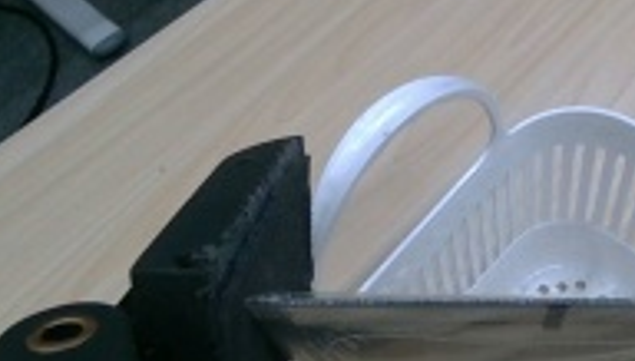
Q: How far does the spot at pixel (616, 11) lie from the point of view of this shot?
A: That's 0.398 m.
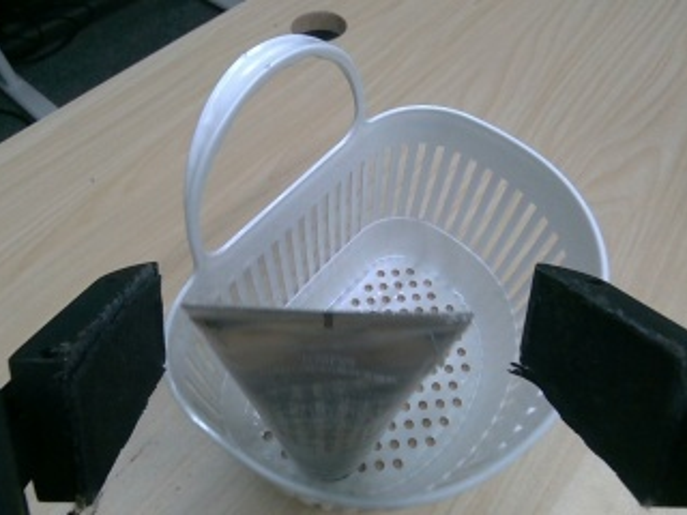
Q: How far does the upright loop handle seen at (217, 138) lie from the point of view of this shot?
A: That's 0.127 m.
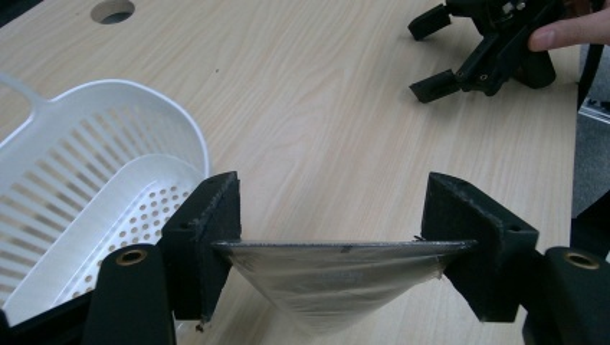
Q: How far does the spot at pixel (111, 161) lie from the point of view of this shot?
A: That's 0.219 m.
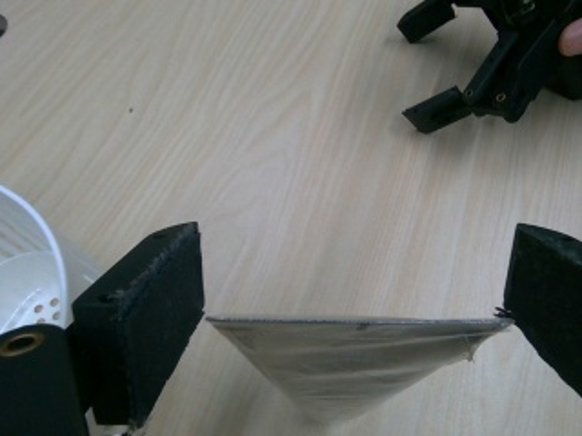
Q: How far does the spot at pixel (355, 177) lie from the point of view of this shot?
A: That's 0.266 m.
